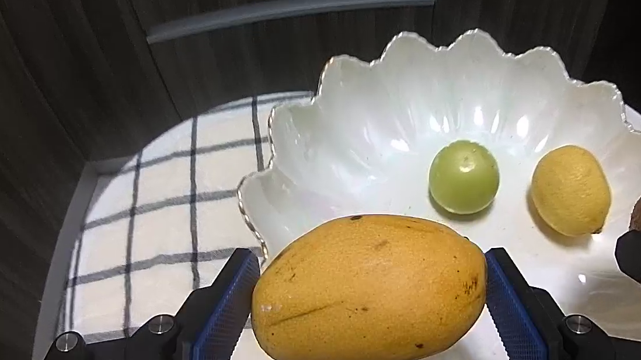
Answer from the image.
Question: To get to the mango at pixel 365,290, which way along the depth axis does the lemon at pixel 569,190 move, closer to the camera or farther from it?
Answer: closer

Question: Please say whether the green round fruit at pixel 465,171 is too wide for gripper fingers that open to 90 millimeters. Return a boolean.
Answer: false

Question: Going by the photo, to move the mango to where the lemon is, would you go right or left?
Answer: right

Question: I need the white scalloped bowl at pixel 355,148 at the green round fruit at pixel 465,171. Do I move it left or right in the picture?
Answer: right

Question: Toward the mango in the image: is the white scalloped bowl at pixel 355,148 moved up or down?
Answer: down

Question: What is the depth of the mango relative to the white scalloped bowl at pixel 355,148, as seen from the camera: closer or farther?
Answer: closer

